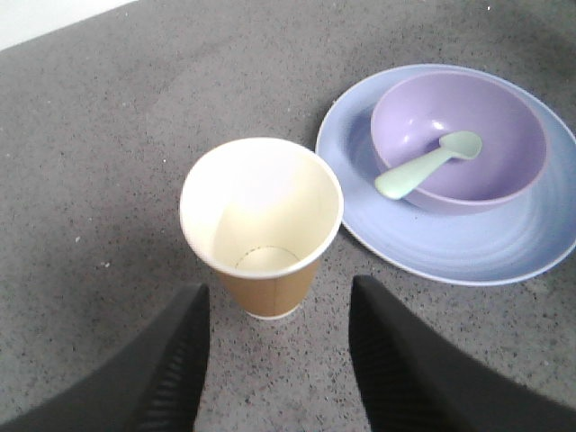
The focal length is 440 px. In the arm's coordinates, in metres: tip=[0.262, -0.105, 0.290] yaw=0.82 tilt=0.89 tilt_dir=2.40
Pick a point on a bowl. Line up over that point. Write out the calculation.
Bowl: pixel (430, 105)
Where the gripper would land: (275, 393)
Error right in the image ≈ 0.140 m
Error up in the image ≈ 0.234 m
Image right, in the arm's axes = (cos(yaw), sin(yaw)) = (cos(0.82), sin(0.82)) = (0.682, 0.731)
Image up, in the arm's axes = (-sin(yaw), cos(yaw)) = (-0.731, 0.682)
Move = error right × image right + error up × image up = 0.140 × (0.682, 0.731) + 0.234 × (-0.731, 0.682) = (-0.076, 0.262) m
Goal = tip + move = (0.262, -0.105) + (-0.076, 0.262) = (0.186, 0.157) m
Distance to move = √((-0.076)² + 0.262²) = 0.273 m
Lined up already (within 0.02 m)? 0.273 ≥ 0.02, so no
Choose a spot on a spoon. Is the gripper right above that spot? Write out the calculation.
Spoon: pixel (463, 144)
Where the gripper would land: (275, 393)
Error right in the image ≈ 0.166 m
Error up in the image ≈ 0.200 m
Image right, in the arm's axes = (cos(yaw), sin(yaw)) = (cos(0.82), sin(0.82)) = (0.682, 0.731)
Image up, in the arm's axes = (-sin(yaw), cos(yaw)) = (-0.731, 0.682)
Move = error right × image right + error up × image up = 0.166 × (0.682, 0.731) + 0.200 × (-0.731, 0.682) = (-0.033, 0.258) m
Goal = tip + move = (0.262, -0.105) + (-0.033, 0.258) = (0.229, 0.153) m
Distance to move = √((-0.033)² + 0.258²) = 0.260 m
Lined up (within 0.02 m)? 0.260 ≥ 0.02, so no
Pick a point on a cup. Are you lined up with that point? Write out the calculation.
Cup: pixel (263, 202)
Where the gripper would land: (275, 393)
Error right in the image ≈ -0.008 m
Error up in the image ≈ 0.107 m
Image right, in the arm's axes = (cos(yaw), sin(yaw)) = (cos(0.82), sin(0.82)) = (0.682, 0.731)
Image up, in the arm's axes = (-sin(yaw), cos(yaw)) = (-0.731, 0.682)
Move = error right × image right + error up × image up = -0.008 × (0.682, 0.731) + 0.107 × (-0.731, 0.682) = (-0.084, 0.067) m
Goal = tip + move = (0.262, -0.105) + (-0.084, 0.067) = (0.178, -0.038) m
Distance to move = √((-0.084)² + 0.067²) = 0.107 m
Lined up (within 0.02 m)? 0.107 ≥ 0.02, so no
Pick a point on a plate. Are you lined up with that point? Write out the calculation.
Plate: pixel (508, 243)
Where the gripper would land: (275, 393)
Error right in the image ≈ 0.185 m
Error up in the image ≈ 0.108 m
Image right, in the arm's axes = (cos(yaw), sin(yaw)) = (cos(0.82), sin(0.82)) = (0.682, 0.731)
Image up, in the arm's axes = (-sin(yaw), cos(yaw)) = (-0.731, 0.682)
Move = error right × image right + error up × image up = 0.185 × (0.682, 0.731) + 0.108 × (-0.731, 0.682) = (0.047, 0.209) m
Goal = tip + move = (0.262, -0.105) + (0.047, 0.209) = (0.309, 0.104) m
Distance to move = √(0.047² + 0.209²) = 0.214 m
Lined up (within 0.02 m)? 0.214 ≥ 0.02, so no
